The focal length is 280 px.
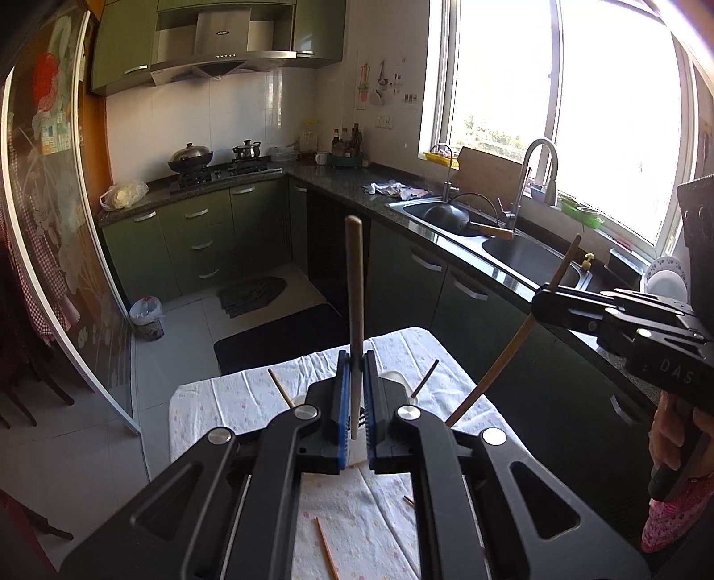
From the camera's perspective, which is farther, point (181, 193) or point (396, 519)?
point (181, 193)

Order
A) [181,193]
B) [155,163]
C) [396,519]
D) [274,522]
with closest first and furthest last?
1. [274,522]
2. [396,519]
3. [181,193]
4. [155,163]

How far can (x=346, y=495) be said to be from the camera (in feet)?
1.077

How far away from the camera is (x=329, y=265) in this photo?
62.12 inches

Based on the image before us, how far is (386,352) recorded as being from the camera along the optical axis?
1.892ft

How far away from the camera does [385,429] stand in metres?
0.076

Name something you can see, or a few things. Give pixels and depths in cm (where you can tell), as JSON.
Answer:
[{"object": "wooden chopstick", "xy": [355, 290]}, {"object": "sink", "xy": [513, 250], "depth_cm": 99.2}, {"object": "white utensil basket", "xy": [395, 379]}, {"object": "flowered white cloth", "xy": [223, 402], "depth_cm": 44.5}]

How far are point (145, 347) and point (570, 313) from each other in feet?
6.427

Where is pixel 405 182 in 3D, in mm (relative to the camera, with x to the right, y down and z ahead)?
(293, -639, 1486)

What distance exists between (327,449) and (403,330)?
1.900ft

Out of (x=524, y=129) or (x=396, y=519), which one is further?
(x=524, y=129)

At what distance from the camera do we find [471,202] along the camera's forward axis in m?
1.156

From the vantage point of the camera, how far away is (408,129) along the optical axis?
1433 millimetres

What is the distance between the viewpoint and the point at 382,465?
0.067 metres

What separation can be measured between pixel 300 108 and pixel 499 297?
7.151 feet

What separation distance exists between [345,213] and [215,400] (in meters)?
1.005

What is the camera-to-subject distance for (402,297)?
1.083 m

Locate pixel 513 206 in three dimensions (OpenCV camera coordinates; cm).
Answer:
(64.7, -35.0, 94.9)
